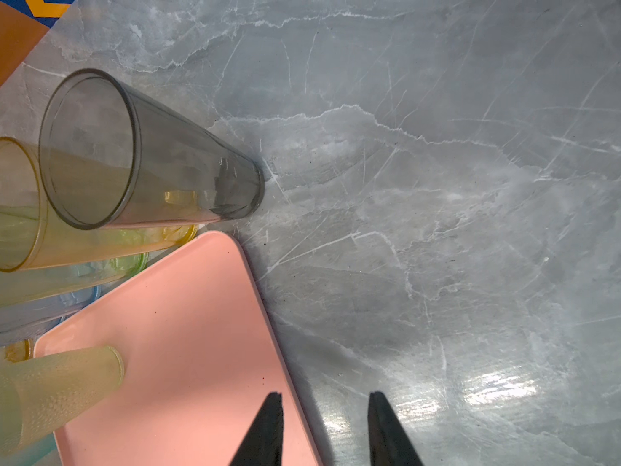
Input: Gripper needs to face the tall tumblers near [111, 167]. What's the shift across and up/down? Answer in cm. Format: JSON Count right and down as positive.
Output: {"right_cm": -15.9, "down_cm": -4.5}
Input: Robot, how far forward along the gripper's axis is the tall tumblers near [111, 167] from your fingertips? Answer in cm. Format: JSON
Output: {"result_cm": 14.1}
